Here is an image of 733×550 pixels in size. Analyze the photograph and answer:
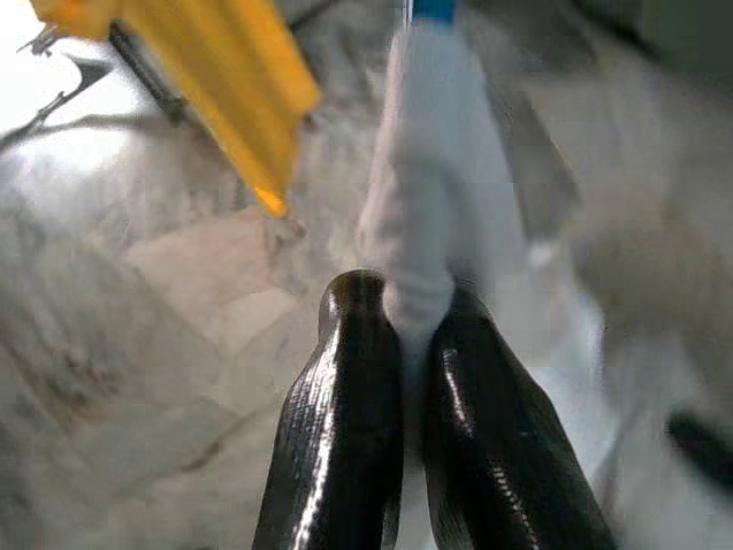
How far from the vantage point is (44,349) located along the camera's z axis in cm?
96.0

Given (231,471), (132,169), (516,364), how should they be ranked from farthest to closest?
(132,169) → (231,471) → (516,364)

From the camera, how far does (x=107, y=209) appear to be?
1092mm

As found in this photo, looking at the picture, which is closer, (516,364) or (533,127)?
(516,364)

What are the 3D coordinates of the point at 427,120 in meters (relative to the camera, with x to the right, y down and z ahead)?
(0.010, -0.024, 0.073)

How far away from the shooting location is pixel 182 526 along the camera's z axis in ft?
2.611

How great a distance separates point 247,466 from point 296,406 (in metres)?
0.829

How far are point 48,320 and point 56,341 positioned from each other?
0.060m

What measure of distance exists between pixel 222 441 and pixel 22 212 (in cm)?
81.9

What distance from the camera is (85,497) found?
835mm

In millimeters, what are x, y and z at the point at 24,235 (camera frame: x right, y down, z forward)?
(-822, -96, 1116)

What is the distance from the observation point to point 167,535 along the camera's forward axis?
2.609ft

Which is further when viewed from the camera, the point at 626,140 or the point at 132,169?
the point at 132,169

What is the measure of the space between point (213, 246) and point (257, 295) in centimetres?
16.2

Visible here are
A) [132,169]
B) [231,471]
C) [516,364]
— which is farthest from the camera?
[132,169]

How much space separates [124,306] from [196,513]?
1.427 feet

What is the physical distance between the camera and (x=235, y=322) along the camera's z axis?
0.895m

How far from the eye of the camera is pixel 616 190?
870 millimetres

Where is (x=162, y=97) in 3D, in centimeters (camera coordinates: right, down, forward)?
(-48.0, -41.9, 109.2)

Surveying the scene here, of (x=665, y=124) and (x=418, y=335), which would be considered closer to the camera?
(x=418, y=335)

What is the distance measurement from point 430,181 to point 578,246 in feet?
2.848

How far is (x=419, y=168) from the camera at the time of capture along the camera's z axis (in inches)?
2.83

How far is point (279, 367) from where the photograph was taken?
84.6 centimetres
